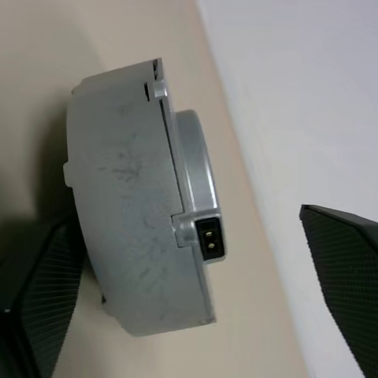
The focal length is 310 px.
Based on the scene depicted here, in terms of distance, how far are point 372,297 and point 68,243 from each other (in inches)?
2.87

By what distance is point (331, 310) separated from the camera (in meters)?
0.09

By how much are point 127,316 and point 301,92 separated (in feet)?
1.61

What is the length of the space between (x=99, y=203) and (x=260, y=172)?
0.48 m

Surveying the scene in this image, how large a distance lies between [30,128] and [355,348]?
4.41 inches

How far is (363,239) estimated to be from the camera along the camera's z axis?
0.239 feet

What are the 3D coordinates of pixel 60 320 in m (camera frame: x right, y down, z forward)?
(-0.031, 0.031, 0.071)

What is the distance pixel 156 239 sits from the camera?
0.08 m

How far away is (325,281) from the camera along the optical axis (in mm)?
90

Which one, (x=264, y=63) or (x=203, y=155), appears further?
(x=264, y=63)

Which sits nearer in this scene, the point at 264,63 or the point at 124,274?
the point at 124,274

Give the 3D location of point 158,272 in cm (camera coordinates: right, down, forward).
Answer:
(-0.8, 2.2, 8.1)

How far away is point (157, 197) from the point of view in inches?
2.99

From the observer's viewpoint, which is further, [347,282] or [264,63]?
[264,63]

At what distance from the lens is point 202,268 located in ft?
0.27

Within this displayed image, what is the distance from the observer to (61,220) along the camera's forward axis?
79 millimetres

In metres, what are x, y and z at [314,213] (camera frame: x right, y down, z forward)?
(0.038, 0.008, 0.096)

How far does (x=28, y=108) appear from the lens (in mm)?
98

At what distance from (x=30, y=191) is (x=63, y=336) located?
4.4cm

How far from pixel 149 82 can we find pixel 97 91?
15 mm

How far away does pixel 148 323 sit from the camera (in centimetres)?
8.7
